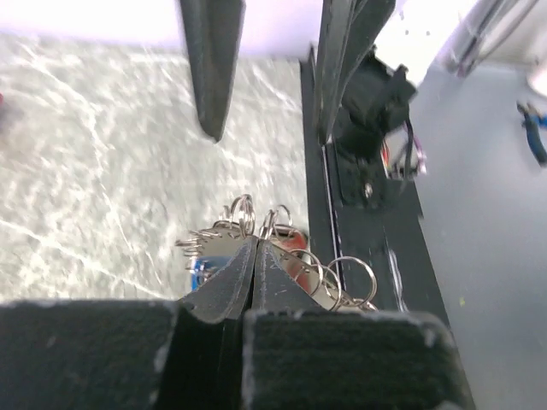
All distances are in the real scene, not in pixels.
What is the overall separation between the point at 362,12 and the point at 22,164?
0.480 metres

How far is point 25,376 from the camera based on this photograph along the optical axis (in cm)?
3.0

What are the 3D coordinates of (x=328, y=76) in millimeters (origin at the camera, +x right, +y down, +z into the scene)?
(18, -41, 105)

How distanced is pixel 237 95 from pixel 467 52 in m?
0.461

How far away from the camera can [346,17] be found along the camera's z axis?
0.099m

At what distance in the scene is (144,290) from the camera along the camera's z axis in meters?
0.361

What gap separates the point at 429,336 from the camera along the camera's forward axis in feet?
0.105

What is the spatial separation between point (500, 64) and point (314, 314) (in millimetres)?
889

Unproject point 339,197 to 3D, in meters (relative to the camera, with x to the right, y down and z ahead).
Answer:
(0.092, -0.013, 0.458)

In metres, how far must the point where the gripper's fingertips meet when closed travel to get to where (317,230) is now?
0.287

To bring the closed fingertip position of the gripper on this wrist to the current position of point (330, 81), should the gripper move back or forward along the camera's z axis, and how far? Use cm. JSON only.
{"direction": "back", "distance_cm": 4.4}

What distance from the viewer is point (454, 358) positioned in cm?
3.1

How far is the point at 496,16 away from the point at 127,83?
65.3 cm

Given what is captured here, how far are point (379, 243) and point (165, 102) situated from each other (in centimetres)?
39.1

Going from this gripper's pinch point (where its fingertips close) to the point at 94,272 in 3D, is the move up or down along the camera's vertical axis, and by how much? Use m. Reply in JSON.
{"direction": "down", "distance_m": 0.054}

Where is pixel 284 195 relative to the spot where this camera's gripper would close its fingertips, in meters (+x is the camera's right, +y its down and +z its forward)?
(0.022, -0.034, 0.306)

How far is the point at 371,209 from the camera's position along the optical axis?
0.450m

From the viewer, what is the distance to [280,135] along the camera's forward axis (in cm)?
52.0

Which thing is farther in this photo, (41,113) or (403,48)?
(41,113)

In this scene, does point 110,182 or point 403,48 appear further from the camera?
point 110,182

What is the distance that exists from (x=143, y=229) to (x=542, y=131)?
2.228ft

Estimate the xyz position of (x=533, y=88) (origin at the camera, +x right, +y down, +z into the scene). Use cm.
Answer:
(52.4, -23.8, 66.3)

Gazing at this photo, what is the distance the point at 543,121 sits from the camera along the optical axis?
0.587m

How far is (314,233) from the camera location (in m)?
0.426

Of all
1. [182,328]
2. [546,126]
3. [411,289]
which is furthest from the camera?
[546,126]

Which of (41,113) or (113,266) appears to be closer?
(113,266)

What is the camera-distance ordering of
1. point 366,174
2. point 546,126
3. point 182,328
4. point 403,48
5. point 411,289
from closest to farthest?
point 182,328 → point 403,48 → point 411,289 → point 366,174 → point 546,126
